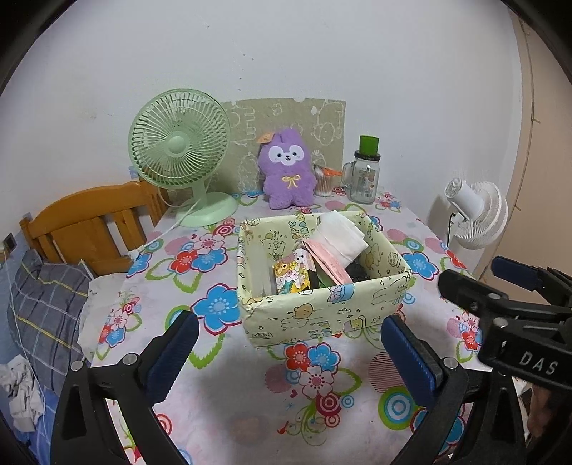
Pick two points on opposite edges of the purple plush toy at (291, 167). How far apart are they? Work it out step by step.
True size: about 12.6 cm
Opposite edges: (263, 173), (311, 164)
Size in pixels = sqrt((311 - 263)^2 + (173 - 164)^2) = 49 px
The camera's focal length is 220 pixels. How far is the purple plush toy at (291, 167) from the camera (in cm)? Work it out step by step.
Depth = focal length * true size / size in pixels = 220 * 12.6 / 49 = 56.6 cm
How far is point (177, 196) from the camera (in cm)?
62.6
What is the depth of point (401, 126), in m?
0.583
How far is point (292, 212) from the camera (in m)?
0.545
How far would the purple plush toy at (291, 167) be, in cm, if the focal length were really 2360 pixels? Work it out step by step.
Depth = focal length * true size / size in pixels = 2360 * 12.6 / 49 = 606.9 cm
